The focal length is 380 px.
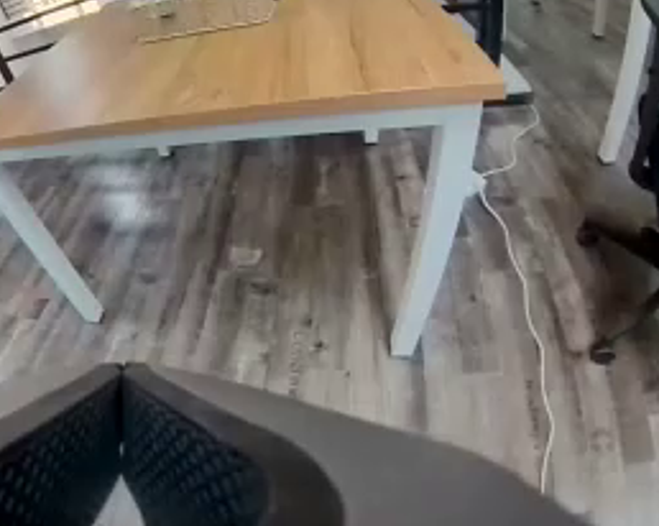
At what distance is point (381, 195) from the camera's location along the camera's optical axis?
143.0 cm

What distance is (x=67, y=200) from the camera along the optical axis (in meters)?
1.434

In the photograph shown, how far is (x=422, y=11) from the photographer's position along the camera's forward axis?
631mm

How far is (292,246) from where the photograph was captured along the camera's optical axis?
1.292 meters

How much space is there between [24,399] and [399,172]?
1.511 metres

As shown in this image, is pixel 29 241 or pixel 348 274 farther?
pixel 348 274

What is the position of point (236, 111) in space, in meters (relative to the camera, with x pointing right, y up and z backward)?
(-0.110, 0.197, -0.477)

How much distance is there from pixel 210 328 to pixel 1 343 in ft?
2.429

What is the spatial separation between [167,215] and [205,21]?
34.28 inches

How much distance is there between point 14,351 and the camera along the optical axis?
986mm

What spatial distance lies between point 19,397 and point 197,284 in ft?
3.851

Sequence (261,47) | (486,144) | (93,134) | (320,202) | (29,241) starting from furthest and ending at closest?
(486,144), (320,202), (29,241), (261,47), (93,134)

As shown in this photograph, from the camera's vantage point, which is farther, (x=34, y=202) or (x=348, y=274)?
(x=34, y=202)

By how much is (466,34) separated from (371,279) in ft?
2.494

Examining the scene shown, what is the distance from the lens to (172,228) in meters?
1.336

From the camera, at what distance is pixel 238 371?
3.390 ft

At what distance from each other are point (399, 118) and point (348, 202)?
2.910 ft

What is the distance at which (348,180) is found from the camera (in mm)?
1480

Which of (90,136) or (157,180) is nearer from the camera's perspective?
(90,136)

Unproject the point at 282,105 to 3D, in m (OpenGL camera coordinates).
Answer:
(-0.049, 0.197, -0.476)

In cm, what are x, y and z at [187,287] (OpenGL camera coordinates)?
(-42.9, -8.7, -118.2)

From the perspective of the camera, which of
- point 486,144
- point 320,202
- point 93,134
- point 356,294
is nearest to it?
point 93,134

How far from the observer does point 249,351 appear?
42.07 inches
